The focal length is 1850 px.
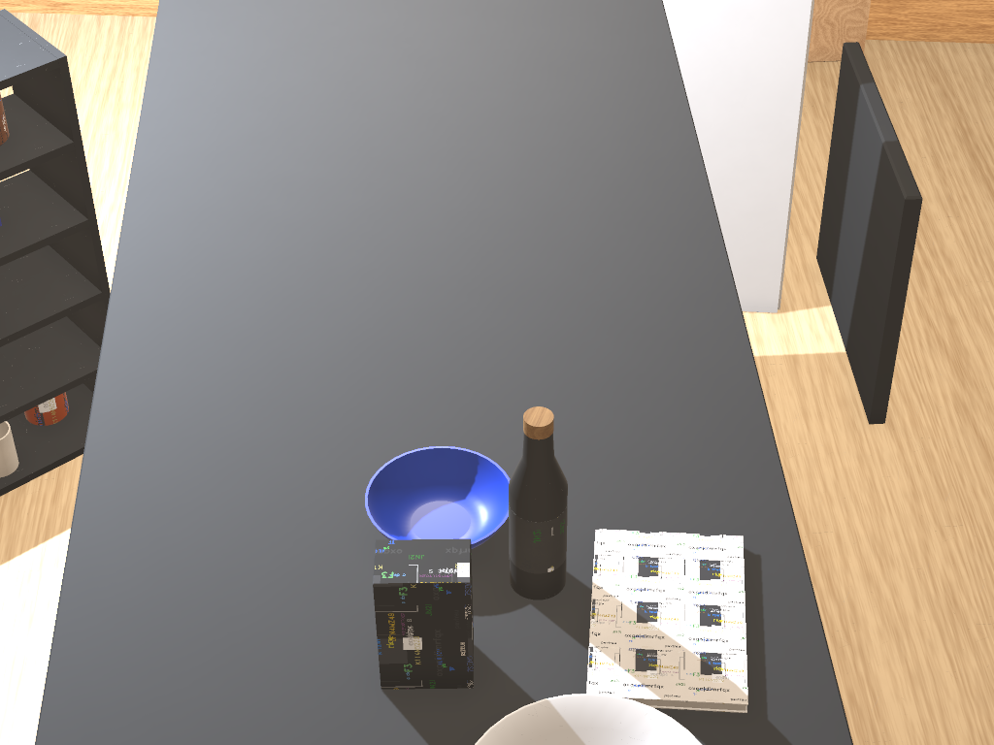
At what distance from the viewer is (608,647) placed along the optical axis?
6.138 ft

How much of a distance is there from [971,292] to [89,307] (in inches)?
69.55

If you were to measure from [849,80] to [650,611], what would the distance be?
186.0cm

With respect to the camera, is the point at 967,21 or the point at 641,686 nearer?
the point at 641,686

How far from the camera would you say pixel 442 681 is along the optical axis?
6.041 feet

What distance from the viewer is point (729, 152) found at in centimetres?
350.3

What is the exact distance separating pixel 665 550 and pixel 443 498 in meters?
0.257

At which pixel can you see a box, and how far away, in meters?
[424,613], 1.777 meters

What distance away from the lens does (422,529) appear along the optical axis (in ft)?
6.614

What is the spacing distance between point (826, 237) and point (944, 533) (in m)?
0.765

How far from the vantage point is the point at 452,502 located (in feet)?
6.715

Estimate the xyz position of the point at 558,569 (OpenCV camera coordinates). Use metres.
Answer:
(0.064, 0.206, 1.923)

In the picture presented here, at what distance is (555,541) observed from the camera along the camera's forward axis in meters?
1.892

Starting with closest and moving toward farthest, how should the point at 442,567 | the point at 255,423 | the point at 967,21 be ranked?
the point at 442,567 → the point at 255,423 → the point at 967,21

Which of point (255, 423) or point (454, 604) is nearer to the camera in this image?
point (454, 604)

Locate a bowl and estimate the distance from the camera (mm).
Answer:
(439,496), 2055 mm

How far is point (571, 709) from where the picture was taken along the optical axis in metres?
1.807

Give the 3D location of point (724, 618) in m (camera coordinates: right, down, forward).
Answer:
(0.234, 0.253, 1.899)

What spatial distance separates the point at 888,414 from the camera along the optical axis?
350.4cm
